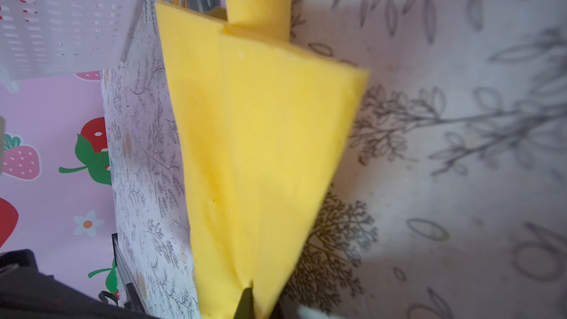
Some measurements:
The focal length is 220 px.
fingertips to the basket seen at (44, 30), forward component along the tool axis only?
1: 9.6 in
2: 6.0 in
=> 2
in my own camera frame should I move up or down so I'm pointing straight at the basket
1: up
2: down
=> 1
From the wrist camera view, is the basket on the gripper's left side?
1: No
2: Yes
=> 2
